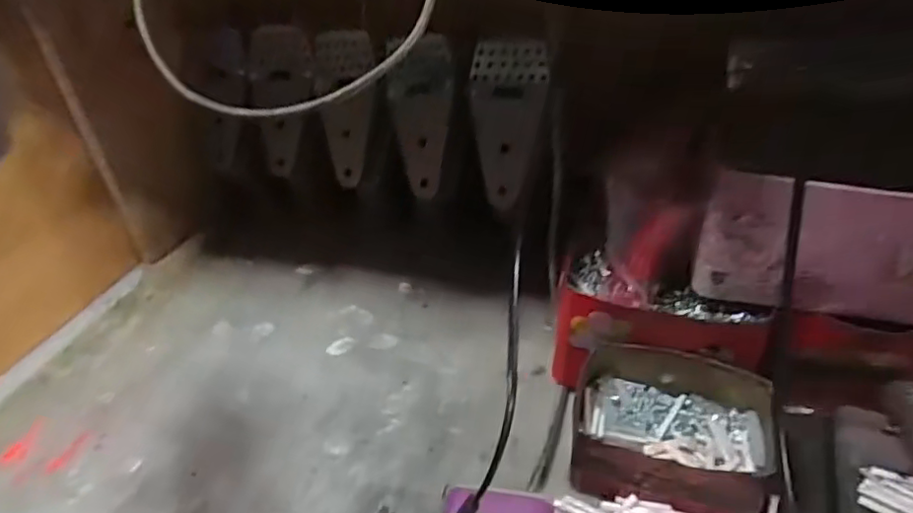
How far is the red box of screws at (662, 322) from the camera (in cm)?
41.3
